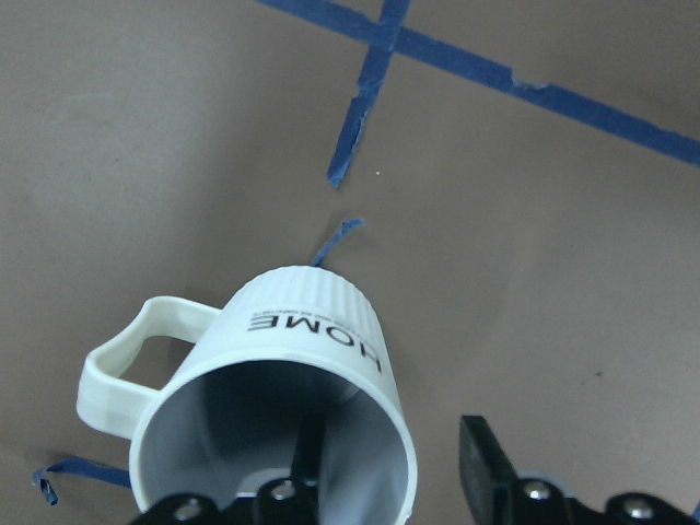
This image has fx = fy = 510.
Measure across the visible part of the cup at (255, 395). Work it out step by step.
True span ≈ 10.1 cm
Edges: (78, 395), (397, 395)
Apparent span = 397 − 78 = 319 px
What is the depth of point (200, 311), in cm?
22.2
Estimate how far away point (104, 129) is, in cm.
21.4
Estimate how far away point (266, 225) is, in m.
0.227
